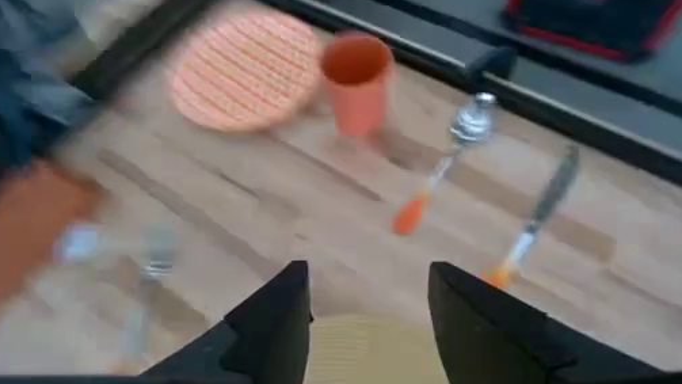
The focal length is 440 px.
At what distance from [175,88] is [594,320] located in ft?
1.859

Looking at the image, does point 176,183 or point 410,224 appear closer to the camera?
point 410,224

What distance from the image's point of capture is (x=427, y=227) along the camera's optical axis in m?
0.489

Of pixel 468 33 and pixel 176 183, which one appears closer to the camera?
pixel 176 183

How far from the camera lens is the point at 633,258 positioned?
1.476 feet

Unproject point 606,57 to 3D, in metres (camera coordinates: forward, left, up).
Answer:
(1.637, -0.965, 0.487)

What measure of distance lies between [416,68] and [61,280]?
0.512 meters

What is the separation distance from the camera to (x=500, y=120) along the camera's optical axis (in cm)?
55.0

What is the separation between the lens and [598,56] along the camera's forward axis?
64.88 inches

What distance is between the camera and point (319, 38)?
65.2cm

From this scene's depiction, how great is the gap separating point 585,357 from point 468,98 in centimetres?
54.3

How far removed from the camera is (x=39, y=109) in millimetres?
600

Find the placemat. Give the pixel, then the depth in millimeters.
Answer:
(374, 383), 412 millimeters

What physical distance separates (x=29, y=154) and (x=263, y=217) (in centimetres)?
23.7

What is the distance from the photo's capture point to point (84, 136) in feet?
1.985

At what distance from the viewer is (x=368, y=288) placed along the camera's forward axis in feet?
1.509

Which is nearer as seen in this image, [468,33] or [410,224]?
[410,224]

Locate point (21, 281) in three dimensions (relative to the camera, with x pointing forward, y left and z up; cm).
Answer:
(49.6, 37.0, -10.3)
